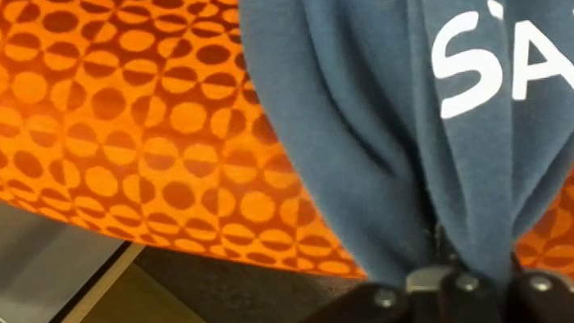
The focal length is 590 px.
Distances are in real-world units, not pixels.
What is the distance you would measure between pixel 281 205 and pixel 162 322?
1448mm

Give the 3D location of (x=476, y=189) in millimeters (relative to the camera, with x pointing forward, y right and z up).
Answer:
(131, 43, -6)

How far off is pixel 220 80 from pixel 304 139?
43mm

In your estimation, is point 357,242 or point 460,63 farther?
point 357,242

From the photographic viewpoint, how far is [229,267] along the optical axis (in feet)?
4.972

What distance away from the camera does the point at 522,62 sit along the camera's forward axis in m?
0.138

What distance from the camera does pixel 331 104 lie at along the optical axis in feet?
0.521

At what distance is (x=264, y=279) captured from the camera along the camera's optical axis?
1500mm

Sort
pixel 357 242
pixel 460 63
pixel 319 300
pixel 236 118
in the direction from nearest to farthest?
1. pixel 460 63
2. pixel 357 242
3. pixel 236 118
4. pixel 319 300

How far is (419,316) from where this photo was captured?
0.395 ft

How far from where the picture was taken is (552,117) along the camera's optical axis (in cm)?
14.0

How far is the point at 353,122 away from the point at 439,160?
2.7cm

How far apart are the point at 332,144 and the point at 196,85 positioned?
56 millimetres

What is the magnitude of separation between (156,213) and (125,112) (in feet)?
0.110

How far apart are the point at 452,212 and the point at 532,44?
0.148 feet

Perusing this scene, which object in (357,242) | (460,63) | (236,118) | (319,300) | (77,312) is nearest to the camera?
(460,63)

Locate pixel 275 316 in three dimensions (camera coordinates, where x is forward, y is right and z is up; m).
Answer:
(1.547, -0.027, -0.407)

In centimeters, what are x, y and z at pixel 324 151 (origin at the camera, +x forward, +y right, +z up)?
(15.6, 1.0, 0.3)

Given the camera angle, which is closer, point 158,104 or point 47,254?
point 158,104

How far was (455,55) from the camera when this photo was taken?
0.132 metres

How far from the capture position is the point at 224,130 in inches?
7.19

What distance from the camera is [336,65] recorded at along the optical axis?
156 millimetres

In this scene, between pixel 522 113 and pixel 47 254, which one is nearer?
pixel 522 113
